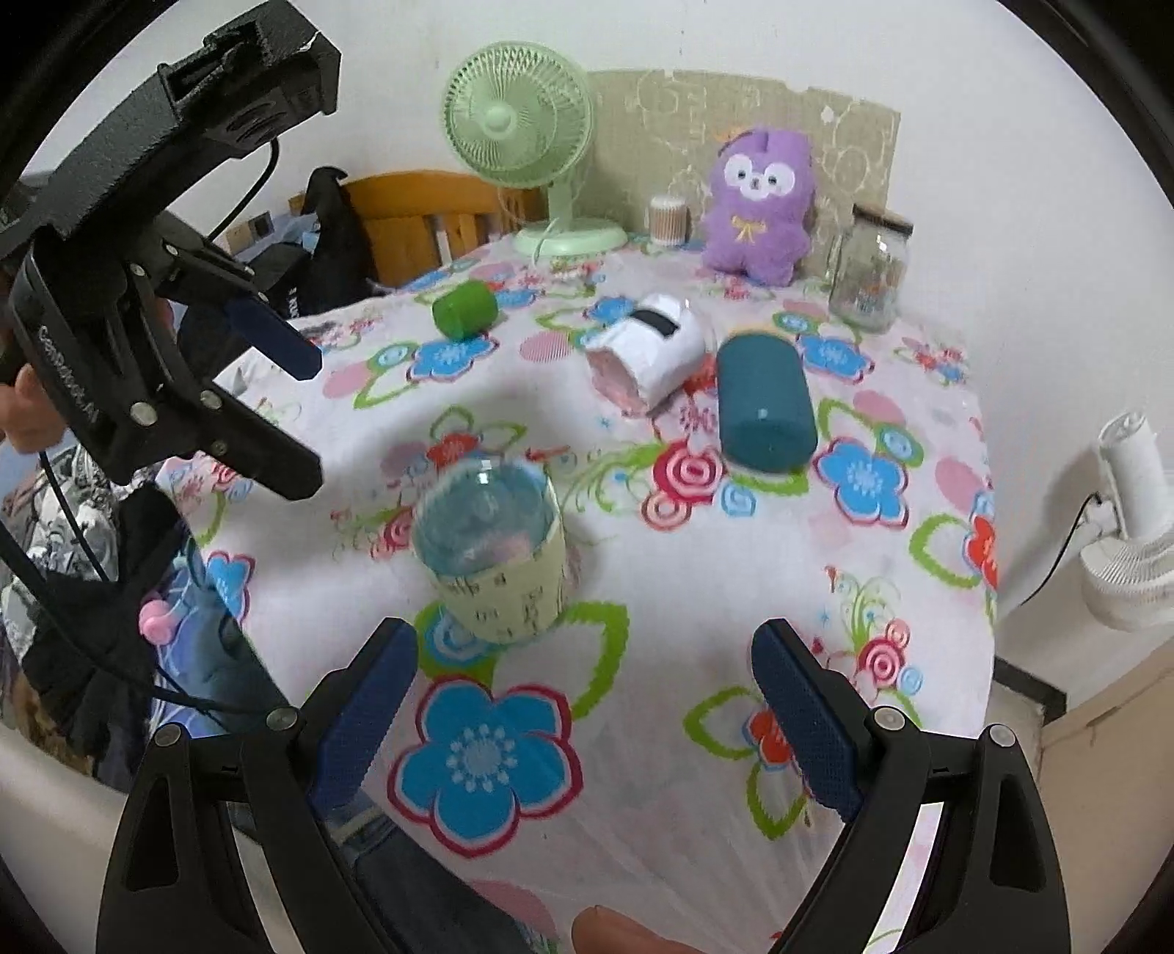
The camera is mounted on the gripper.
The cup — real length (metres)?
0.087 meters
How wide should I open the fingers to get around the cup (metres)?
0.058 meters
Could you estimate how far the green fan is from the camera (metres)?
0.391 meters
nearer the camera? the cup or the teal cylinder
the cup
Can you measure the teal cylinder at pixel (763, 408) to the cup at pixel (489, 547) (metres)?
0.181 meters
